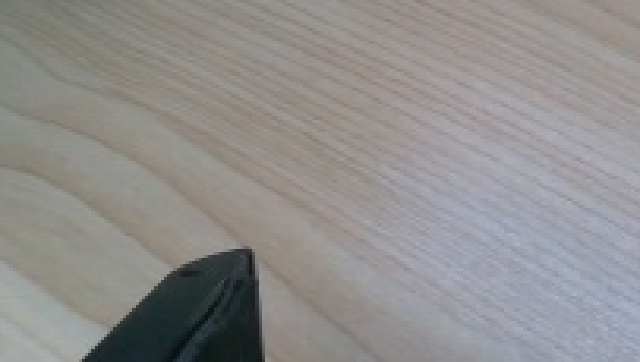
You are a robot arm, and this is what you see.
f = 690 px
[request] Which one is more in the foreground, the point at 323,140 or the point at 591,332?
[reply] The point at 591,332.
[request] How much farther into the scene does the point at 490,181 lie than the point at 543,328?
[reply] ~2.0 centimetres.
[request] Find the distance between the point at 562,23 and the camera.
[reply] ~15.8 centimetres.
[request] Tell me the distance from the camera to the point at 635,152.
[reply] ~13.3 centimetres.
[request] What's the range from the camera to the point at 389,344?
[reply] ~12.2 centimetres.
[request] What distance is there between the point at 490,181 and the point at 389,344?
[reply] ~4.0 centimetres.
